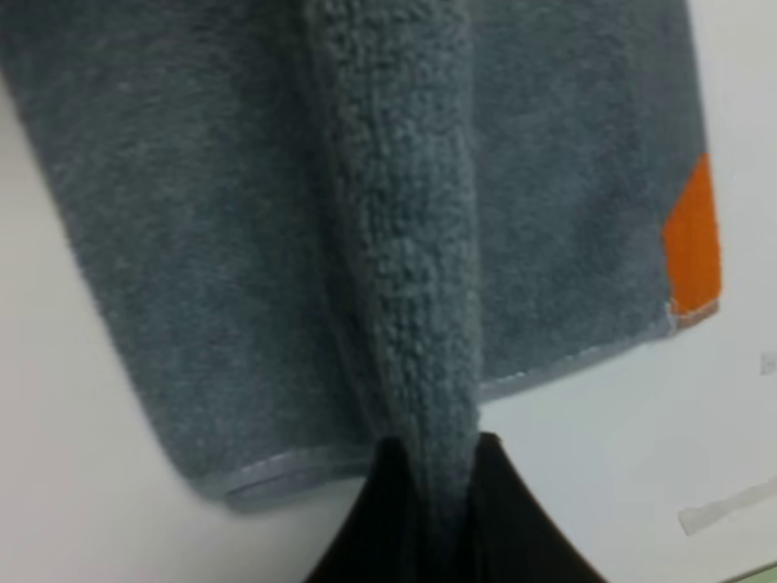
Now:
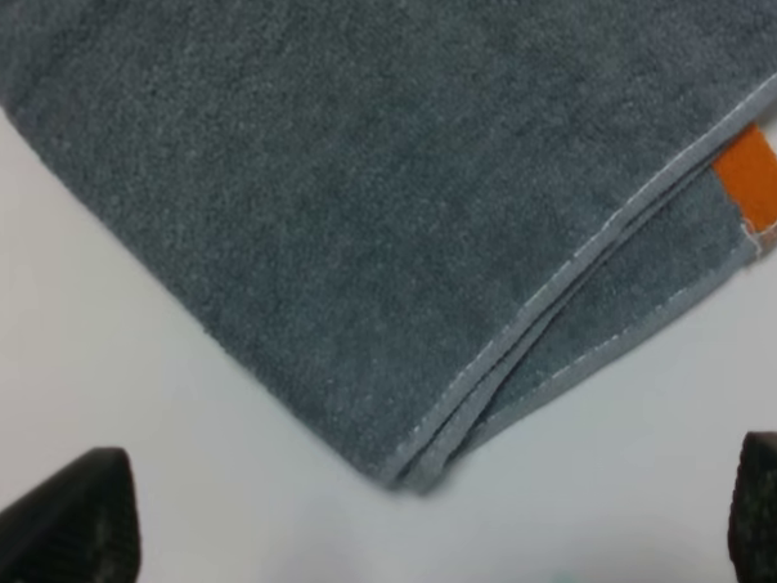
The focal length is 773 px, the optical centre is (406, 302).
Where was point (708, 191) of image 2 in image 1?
[651, 262]
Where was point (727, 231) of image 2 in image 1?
[654, 305]
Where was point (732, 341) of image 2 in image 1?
[621, 408]
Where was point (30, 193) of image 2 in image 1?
out of view
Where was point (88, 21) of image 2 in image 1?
out of view
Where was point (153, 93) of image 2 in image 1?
out of view
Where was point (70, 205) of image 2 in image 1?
out of view
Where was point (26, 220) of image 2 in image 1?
out of view
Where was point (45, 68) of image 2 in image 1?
out of view
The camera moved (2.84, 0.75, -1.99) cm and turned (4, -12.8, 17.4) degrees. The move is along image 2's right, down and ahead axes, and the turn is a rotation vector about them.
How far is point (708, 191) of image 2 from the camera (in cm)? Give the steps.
Same point in image 1: (651, 262)
Lens distortion: small
Without the rotation = (651, 262) rotated by (-4, 12.8, -17.4) degrees = (837, 208)
Parallax in x = 837 - 708 = 129 px
Pixels from centre = 837 - 406 = 431 px
Depth = (focal length * move right - pixels from centre * move ahead) / parallax = (773 * 2.84 - 431 * (-1.99)) / 129 = (2195.32 - (-857.69)) / 129 = 3053.01 / 129 = 23.7 cm
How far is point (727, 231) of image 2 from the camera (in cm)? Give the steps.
Same point in image 1: (654, 305)
Lens distortion: small
Without the rotation = (654, 305) rotated by (-4, 12.8, -17.4) degrees = (856, 251)
Parallax in x = 856 - 727 = 129 px
Pixels from centre = 856 - 406 = 450 px
Depth = (focal length * move right - pixels from centre * move ahead) / parallax = (773 * 2.84 - 450 * (-1.99)) / 129 = (2195.32 - (-895.5)) / 129 = 3090.82 / 129 = 24.0 cm
